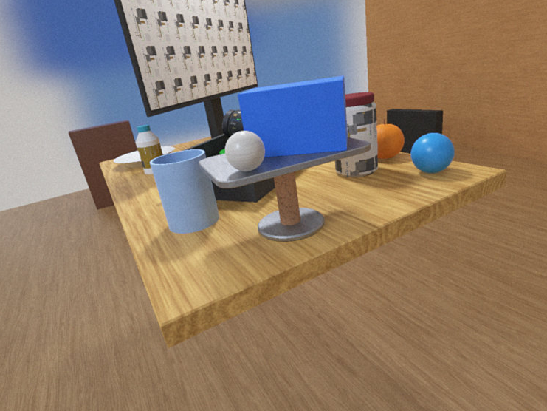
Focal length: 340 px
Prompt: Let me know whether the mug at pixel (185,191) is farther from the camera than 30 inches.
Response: no

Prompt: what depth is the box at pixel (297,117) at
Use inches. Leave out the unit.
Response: 15.2

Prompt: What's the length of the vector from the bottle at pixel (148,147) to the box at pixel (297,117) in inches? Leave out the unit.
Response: 22.1

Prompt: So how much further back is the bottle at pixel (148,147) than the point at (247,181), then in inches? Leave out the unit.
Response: 19.0

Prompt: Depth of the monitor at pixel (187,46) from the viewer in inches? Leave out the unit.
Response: 32.2

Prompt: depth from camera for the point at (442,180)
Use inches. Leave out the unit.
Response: 21.2

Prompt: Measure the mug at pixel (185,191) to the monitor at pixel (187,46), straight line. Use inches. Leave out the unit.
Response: 20.0

